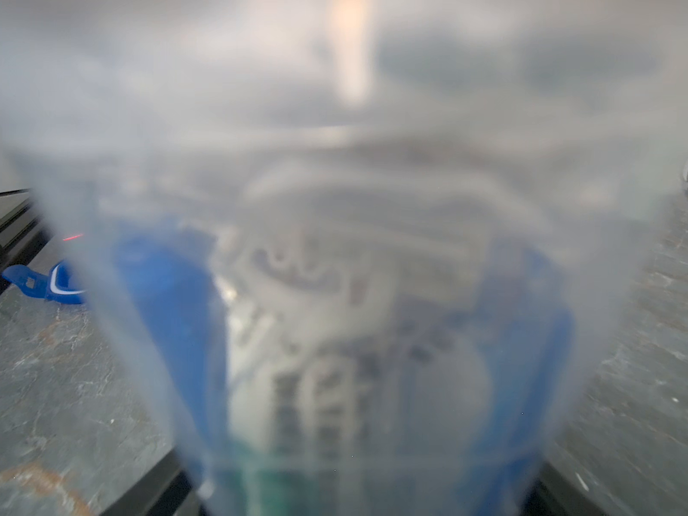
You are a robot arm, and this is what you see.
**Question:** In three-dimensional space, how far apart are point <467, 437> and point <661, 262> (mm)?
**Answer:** 232mm.

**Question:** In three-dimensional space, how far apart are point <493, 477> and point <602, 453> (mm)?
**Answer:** 80mm.

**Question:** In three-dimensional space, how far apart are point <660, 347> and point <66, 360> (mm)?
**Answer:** 349mm.

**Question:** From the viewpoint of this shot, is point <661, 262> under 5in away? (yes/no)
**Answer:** No.

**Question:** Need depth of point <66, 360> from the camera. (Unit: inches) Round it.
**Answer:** 7in.

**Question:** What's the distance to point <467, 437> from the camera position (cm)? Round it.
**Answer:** 12cm.

